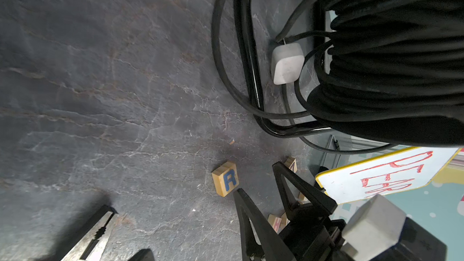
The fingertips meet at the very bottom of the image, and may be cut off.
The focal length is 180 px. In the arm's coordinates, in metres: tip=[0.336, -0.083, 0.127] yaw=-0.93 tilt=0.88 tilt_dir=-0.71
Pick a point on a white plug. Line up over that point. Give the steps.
White plug: pixel (287, 55)
Going straight down, the gripper lands at: (146, 191)
Error right in the image ~ 0.165 m
Error up in the image ~ 0.121 m
Image right, in the arm's axes = (cos(yaw), sin(yaw)) = (cos(-0.93), sin(-0.93)) = (0.598, -0.802)
Image up, in the arm's axes = (-sin(yaw), cos(yaw)) = (0.802, 0.598)
Move = error right * image right + error up * image up = 0.165 * (0.598, -0.802) + 0.121 * (0.802, 0.598) = (0.196, -0.060) m
Target = tip + move = (0.336, -0.083) + (0.196, -0.060) = (0.532, -0.143) m
Length of the move = sqrt(0.196**2 + (-0.060)**2) = 0.205 m
Lined up before moving (within 0.02 m)? 0.205 >= 0.02, so no
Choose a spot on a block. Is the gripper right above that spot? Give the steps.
Block: pixel (225, 177)
Going straight down, the gripper lands at: (146, 191)
Error right in the image ~ 0.083 m
Error up in the image ~ -0.009 m, ignoring height (the point only appears above the landing spot because of the viewpoint)
Image right, in the arm's axes = (cos(yaw), sin(yaw)) = (cos(-0.93), sin(-0.93)) = (0.598, -0.802)
Image up, in the arm's axes = (-sin(yaw), cos(yaw)) = (0.802, 0.598)
Move = error right * image right + error up * image up = 0.083 * (0.598, -0.802) + (-0.009) * (0.802, 0.598) = (0.042, -0.072) m
Target = tip + move = (0.336, -0.083) + (0.042, -0.072) = (0.378, -0.155) m
Length of the move = sqrt(0.042**2 + (-0.072)**2) = 0.083 m
Lined up (within 0.02 m)? 0.083 >= 0.02, so no
